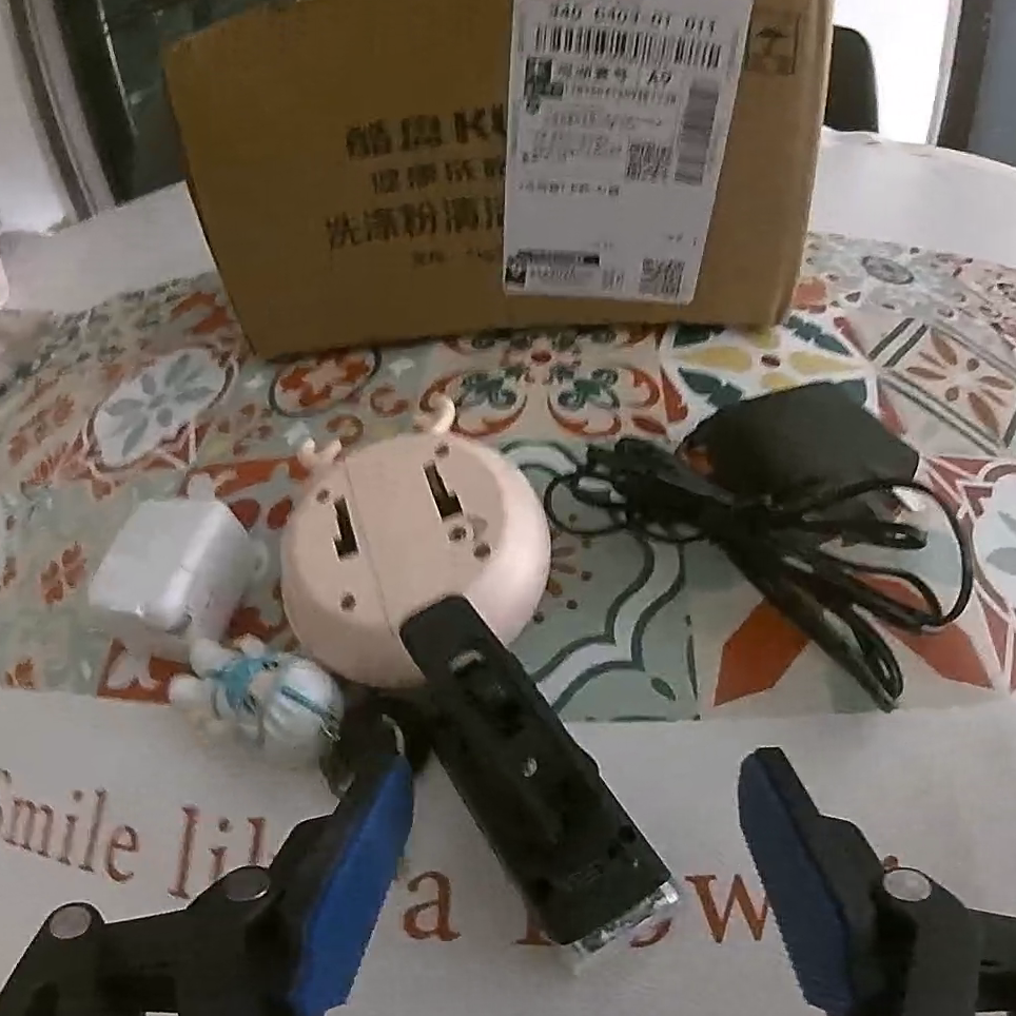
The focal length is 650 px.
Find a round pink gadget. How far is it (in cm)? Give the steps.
Pixel: (418, 552)
Endpoints: (282, 596), (536, 497)
Apparent span = √((536 − 282)² + (596 − 497)²) = 273 px
Real span ≈ 6.8 cm
Depth = focal length × real span ÷ apparent span = 650 × 6.8 ÷ 273 = 16.2 cm
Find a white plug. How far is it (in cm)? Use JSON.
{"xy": [171, 570], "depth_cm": 15.6}
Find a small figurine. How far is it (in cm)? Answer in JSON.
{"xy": [254, 700], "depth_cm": 13.8}
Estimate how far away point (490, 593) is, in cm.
14.6
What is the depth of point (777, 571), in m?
0.167
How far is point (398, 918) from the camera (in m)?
0.133
